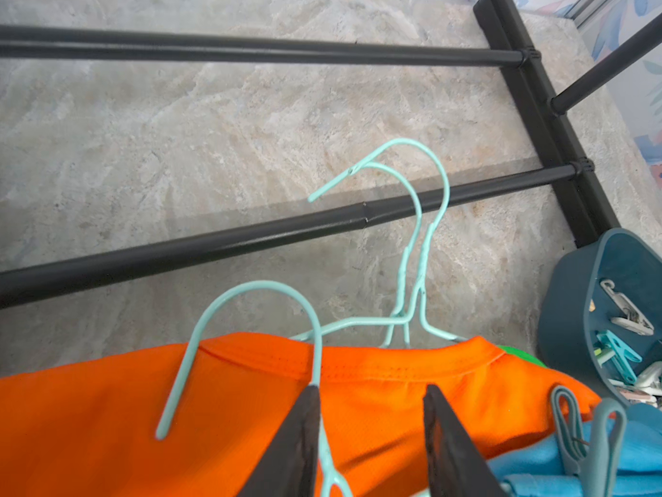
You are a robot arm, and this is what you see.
Moving the teal clothespin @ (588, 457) so it sits at the orange shirt @ (54, 431): farther from the camera, or closer to the camera? closer
Which way along the image's horizontal axis does the teal clothespin need to go to meet the orange shirt @ (54, 431)? Reply with left or right. left
